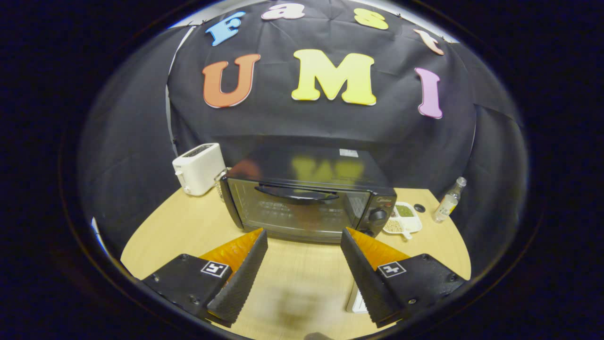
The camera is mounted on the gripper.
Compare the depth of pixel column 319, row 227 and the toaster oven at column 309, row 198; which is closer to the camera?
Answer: the toaster oven at column 309, row 198
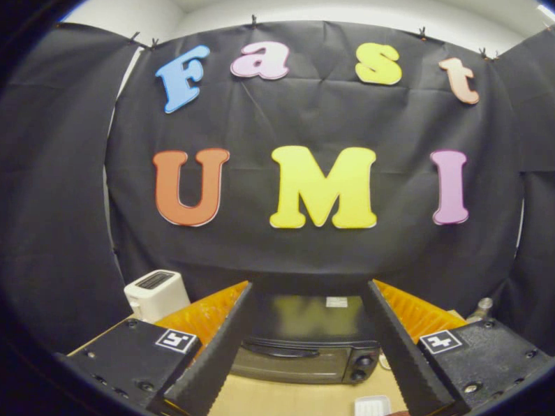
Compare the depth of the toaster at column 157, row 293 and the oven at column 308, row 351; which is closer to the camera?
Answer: the oven
